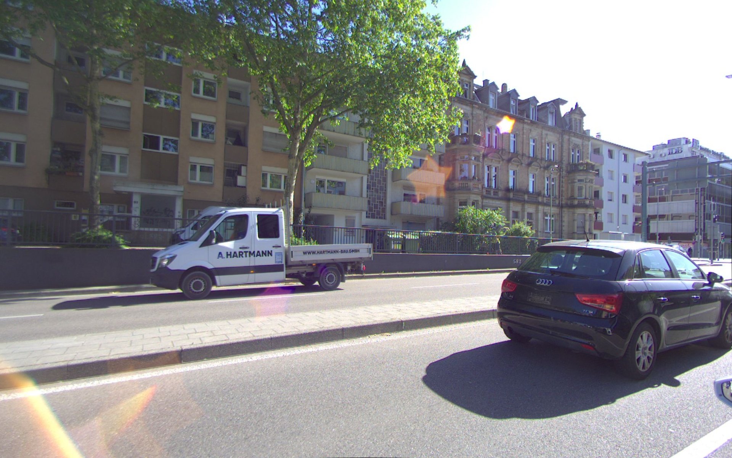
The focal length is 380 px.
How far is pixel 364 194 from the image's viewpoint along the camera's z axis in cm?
3096

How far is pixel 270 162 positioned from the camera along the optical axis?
89.0 feet

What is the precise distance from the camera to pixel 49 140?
70.7ft

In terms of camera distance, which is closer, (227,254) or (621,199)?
(227,254)

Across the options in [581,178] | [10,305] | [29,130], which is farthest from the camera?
[581,178]

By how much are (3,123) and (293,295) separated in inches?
858

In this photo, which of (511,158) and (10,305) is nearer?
(10,305)

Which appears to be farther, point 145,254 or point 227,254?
point 145,254

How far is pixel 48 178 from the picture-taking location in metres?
20.9

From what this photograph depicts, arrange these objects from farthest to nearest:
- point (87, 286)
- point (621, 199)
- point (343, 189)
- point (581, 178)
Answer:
point (621, 199) > point (581, 178) > point (343, 189) > point (87, 286)

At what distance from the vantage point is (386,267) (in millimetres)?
16376

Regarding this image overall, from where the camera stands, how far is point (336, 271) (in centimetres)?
1146

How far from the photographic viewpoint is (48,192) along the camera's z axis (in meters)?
21.0

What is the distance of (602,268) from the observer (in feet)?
12.4

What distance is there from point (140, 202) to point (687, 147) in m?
87.1

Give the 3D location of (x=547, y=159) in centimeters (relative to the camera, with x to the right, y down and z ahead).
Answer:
(2087, -807, 4383)

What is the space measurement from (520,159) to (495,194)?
582cm

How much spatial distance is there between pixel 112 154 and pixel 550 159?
140 ft

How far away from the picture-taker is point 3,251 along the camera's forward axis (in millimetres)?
10066

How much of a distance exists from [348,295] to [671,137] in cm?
9086

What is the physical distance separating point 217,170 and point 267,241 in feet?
56.7

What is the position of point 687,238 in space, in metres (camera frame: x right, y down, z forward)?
(52.35, 1.11, 61.67)

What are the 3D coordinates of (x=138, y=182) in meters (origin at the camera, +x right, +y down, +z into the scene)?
(-13.09, -2.69, 21.35)
